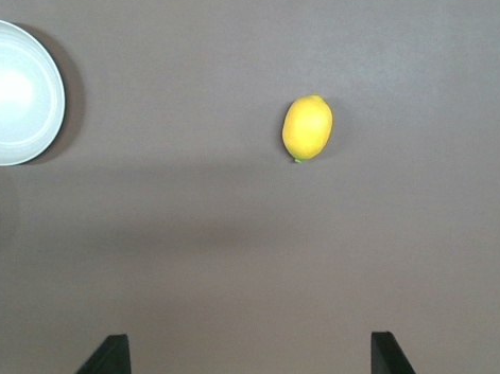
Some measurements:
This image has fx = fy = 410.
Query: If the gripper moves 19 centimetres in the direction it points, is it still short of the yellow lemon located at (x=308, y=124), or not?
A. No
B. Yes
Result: B
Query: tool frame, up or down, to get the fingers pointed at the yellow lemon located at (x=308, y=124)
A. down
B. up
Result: B
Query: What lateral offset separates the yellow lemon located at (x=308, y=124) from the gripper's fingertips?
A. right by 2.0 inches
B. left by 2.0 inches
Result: A
